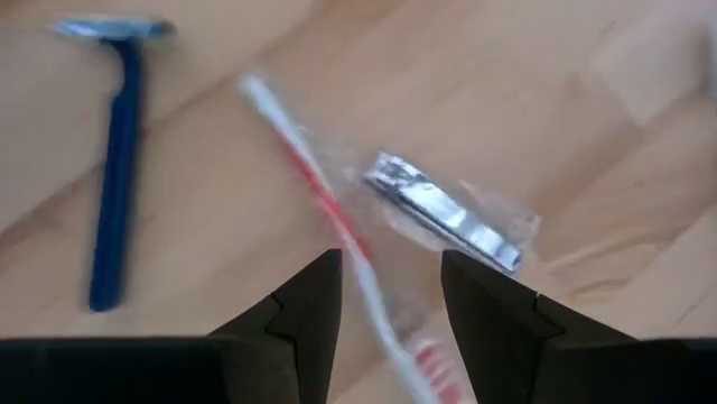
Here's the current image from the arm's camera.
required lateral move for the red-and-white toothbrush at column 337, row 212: Left.
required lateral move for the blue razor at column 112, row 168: Left.
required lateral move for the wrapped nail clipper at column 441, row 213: Right.
